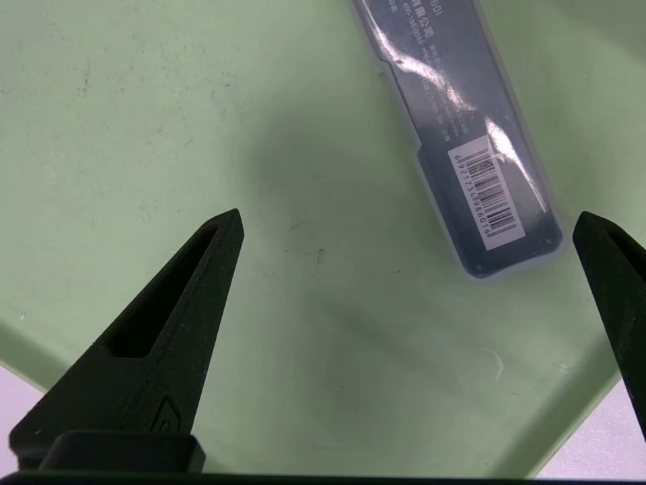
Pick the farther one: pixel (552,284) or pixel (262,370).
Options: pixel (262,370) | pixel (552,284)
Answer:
pixel (262,370)
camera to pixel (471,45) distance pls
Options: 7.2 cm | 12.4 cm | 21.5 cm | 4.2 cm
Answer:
12.4 cm
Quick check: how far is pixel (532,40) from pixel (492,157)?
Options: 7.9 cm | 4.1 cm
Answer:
4.1 cm
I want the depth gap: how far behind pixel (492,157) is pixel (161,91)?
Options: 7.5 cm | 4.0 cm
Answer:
4.0 cm
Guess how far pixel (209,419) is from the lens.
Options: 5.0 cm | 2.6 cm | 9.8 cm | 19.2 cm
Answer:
19.2 cm
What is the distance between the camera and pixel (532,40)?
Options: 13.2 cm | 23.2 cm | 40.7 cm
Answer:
13.2 cm
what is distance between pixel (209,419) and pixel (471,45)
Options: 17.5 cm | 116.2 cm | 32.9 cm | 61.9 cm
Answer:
17.5 cm
